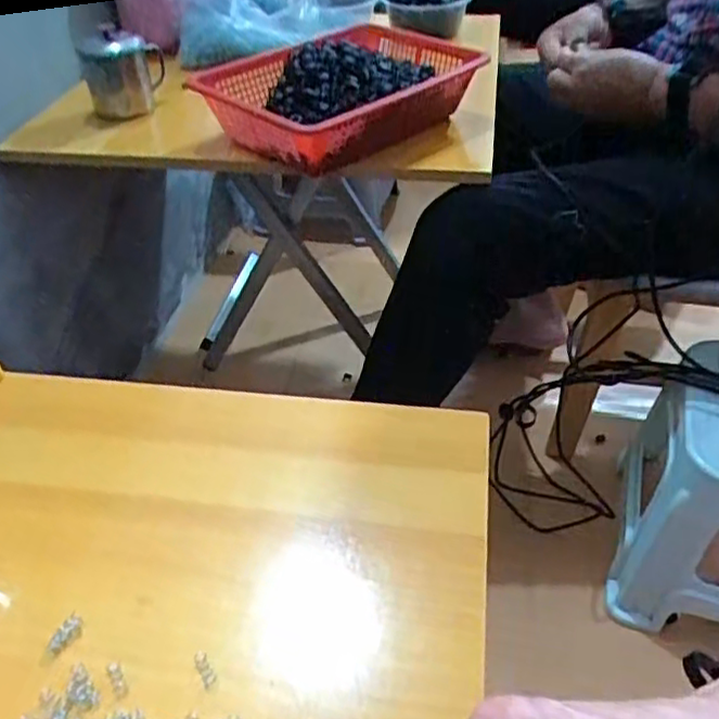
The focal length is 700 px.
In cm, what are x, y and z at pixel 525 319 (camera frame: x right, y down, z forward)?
(28.4, -6.9, 120.2)

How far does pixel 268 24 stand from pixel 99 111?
0.31 metres

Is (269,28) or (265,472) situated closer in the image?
(265,472)

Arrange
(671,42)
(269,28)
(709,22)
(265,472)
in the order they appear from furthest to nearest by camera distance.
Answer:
(269,28)
(671,42)
(709,22)
(265,472)

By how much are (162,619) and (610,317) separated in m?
0.71

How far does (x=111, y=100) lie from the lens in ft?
3.07

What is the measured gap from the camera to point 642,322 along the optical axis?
4.176 ft

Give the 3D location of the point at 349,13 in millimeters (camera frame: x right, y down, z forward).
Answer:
(-17, -610, 1237)

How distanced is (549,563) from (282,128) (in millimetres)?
700

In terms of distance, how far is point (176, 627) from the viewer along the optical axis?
14.78 inches

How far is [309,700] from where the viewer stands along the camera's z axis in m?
0.35

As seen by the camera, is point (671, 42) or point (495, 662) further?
point (495, 662)

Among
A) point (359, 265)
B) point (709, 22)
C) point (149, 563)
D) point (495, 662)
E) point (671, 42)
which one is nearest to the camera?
point (149, 563)

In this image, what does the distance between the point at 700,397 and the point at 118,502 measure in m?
0.67

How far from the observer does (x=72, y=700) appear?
0.35m

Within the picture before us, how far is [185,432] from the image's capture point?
48.5 cm

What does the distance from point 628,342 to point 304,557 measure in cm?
106.9

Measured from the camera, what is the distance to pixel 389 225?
1419mm

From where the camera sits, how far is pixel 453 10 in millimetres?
1186

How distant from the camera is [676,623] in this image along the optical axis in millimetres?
858

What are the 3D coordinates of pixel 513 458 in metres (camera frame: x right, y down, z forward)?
(0.229, 0.147, 1.047)

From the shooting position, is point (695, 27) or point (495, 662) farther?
point (495, 662)

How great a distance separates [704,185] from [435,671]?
64.6 centimetres
